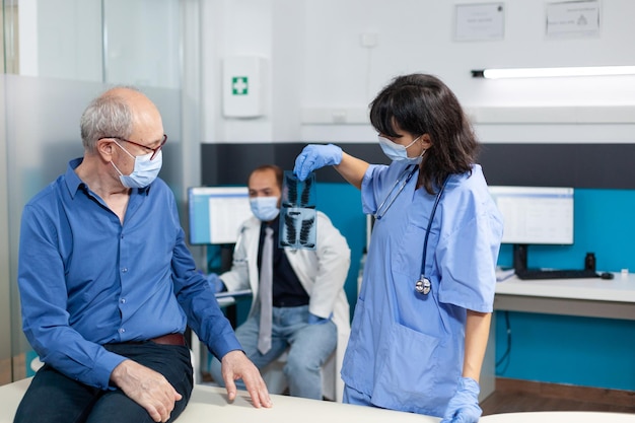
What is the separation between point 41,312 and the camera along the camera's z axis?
1899 mm

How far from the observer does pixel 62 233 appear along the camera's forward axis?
1958 millimetres

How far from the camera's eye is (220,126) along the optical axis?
438cm

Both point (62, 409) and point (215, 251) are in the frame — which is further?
point (215, 251)

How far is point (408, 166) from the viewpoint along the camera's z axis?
2.11 m

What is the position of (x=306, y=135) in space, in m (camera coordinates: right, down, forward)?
(-0.06, -0.44, 4.61)

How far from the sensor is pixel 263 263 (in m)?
3.50

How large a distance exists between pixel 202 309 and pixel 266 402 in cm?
33

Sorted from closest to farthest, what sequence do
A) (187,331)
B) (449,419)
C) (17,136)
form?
(449,419)
(17,136)
(187,331)

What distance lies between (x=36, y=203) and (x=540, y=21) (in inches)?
117

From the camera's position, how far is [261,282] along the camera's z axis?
3.49 metres

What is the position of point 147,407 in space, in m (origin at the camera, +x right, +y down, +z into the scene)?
(-0.38, 0.44, 1.82)

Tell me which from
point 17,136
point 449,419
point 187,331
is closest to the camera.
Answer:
point 449,419

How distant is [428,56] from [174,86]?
53.7 inches

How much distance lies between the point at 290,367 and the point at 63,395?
1545 mm

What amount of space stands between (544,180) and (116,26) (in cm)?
222

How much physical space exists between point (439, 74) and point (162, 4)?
4.90 feet

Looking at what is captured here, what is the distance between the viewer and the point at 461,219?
75.7 inches

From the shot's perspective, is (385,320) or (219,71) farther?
(219,71)

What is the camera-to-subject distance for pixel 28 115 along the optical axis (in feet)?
10.1

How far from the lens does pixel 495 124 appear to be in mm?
4176

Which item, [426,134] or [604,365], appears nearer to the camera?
[426,134]

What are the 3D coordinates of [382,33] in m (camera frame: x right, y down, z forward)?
(0.36, -0.98, 4.43)
